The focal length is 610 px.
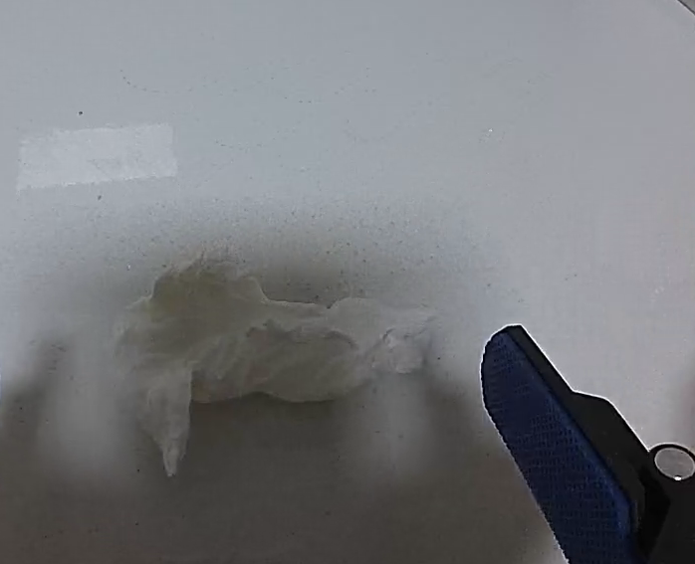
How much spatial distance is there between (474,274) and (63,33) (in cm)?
17.5

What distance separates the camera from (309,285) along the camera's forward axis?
17.0 centimetres

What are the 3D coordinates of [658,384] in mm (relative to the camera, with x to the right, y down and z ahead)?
(99, 36, 175)

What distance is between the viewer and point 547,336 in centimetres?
17.6

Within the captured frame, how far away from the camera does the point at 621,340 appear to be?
0.18 meters

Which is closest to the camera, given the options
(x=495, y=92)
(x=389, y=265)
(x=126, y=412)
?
(x=126, y=412)

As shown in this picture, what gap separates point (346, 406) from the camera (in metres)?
0.15

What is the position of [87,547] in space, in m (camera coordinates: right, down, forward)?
(-0.056, 0.064, 0.123)

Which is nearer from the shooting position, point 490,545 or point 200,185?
point 490,545

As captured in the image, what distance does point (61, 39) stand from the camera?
0.20 m

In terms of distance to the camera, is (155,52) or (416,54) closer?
(155,52)

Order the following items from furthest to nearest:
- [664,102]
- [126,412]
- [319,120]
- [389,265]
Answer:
[664,102] > [319,120] > [389,265] > [126,412]

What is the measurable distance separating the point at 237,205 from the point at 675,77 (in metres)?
0.23

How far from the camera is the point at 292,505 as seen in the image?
139mm

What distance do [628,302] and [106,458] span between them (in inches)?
6.39

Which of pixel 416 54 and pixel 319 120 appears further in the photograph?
pixel 416 54

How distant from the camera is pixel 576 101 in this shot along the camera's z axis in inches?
9.30

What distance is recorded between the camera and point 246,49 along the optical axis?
215 mm

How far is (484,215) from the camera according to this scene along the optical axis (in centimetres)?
19.5

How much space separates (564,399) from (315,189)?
0.11 metres

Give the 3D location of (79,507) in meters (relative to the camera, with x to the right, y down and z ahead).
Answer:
(-0.060, 0.056, 0.127)

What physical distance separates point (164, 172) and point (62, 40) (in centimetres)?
8.0

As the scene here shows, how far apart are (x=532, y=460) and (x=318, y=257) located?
0.308 ft
